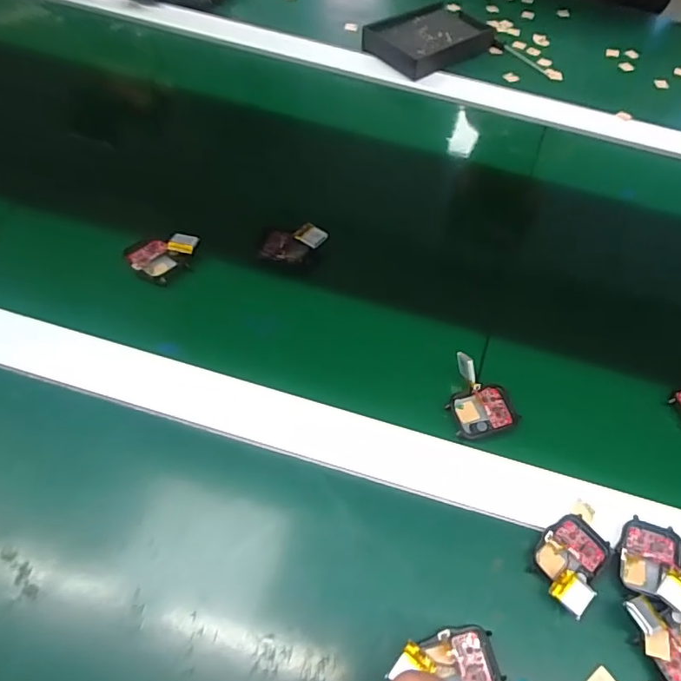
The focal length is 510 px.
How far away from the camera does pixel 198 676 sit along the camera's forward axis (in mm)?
272

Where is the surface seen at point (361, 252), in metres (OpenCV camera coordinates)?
(0.057, -0.163, 1.000)

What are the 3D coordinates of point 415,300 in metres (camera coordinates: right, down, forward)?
(0.168, -0.078, 1.038)

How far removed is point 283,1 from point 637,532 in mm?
732

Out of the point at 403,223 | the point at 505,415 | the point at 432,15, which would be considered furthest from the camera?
the point at 403,223

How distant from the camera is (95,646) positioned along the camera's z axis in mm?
287

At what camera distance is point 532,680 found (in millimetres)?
255

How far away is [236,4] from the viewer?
2.261 feet

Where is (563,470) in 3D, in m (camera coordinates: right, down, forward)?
(0.159, 0.092, 0.331)

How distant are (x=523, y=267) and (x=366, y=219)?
1.124 ft

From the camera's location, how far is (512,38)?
0.651 meters

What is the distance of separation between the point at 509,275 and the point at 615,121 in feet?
1.658

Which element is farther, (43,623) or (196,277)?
(196,277)

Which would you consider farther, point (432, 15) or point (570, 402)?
point (432, 15)

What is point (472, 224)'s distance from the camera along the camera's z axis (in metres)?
0.995

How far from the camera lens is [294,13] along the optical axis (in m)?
0.695

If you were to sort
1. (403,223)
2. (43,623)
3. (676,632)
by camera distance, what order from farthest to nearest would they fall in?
(403,223) → (43,623) → (676,632)

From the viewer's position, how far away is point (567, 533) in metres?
0.288

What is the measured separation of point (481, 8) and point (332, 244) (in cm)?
43.4

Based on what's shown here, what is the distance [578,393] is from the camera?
0.346 m

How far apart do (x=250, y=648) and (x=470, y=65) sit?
2.067ft

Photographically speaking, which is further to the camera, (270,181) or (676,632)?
(270,181)

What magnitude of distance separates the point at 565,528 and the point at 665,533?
0.209 feet
